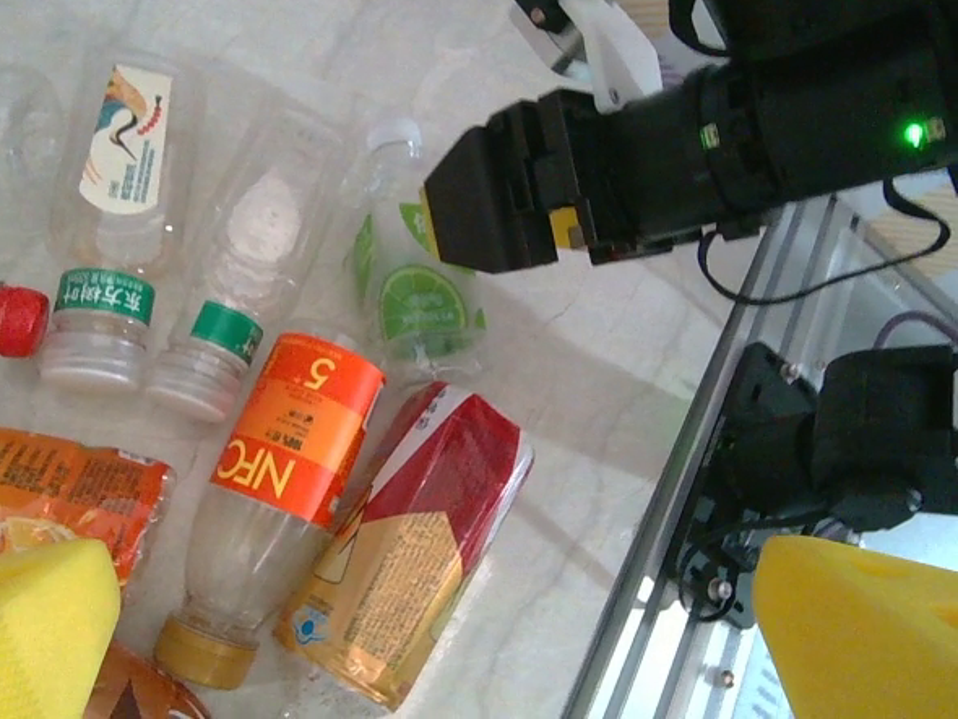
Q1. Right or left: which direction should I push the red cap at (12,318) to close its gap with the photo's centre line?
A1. right

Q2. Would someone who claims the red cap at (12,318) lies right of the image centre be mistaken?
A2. yes

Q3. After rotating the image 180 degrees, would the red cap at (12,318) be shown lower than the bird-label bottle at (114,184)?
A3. no

